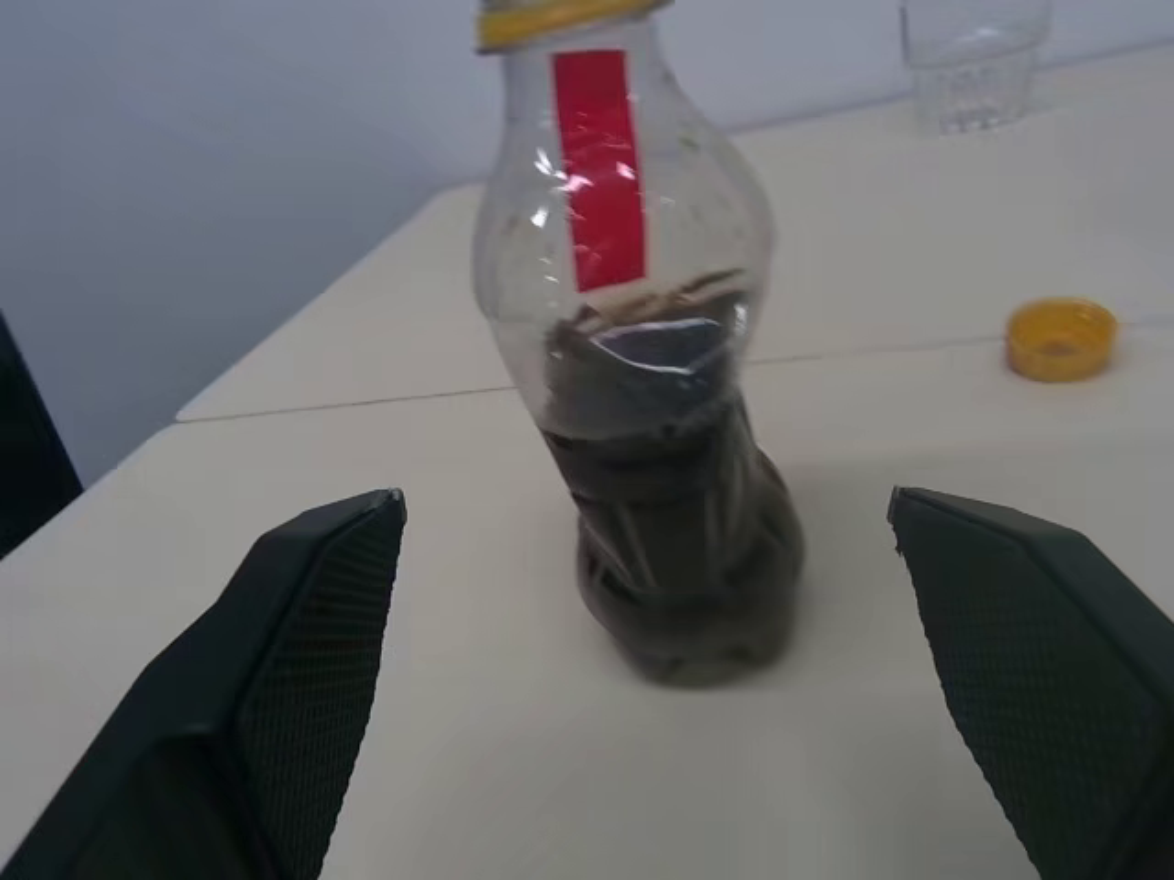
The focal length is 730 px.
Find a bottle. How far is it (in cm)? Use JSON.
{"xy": [951, 55], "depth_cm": 46.9}
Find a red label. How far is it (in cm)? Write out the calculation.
Position in the image: (606, 197)
Edge pixels: (588, 52), (614, 283)
Apparent span = √((614 - 588)² + (283 - 52)²) = 232 px
Physical span ≈ 3.9 cm
Depth = focal length × physical span / apparent span = 730 × 3.9 / 232 = 12.3 cm
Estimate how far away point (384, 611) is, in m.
0.093
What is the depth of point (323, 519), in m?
0.083
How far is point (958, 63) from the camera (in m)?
0.468
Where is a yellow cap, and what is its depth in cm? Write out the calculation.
Position in the image: (1061, 340)
Edge pixels: (1062, 299), (1062, 382)
Apparent span = 382 - 299 = 83 px
Physical span ≈ 3.0 cm
Depth = focal length × physical span / apparent span = 730 × 3.0 / 83 = 26.4 cm
